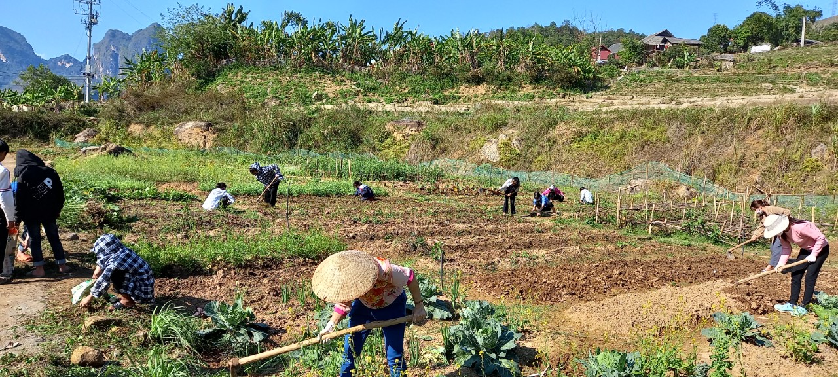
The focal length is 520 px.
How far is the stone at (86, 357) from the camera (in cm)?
347.7
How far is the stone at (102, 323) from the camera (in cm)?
412.1
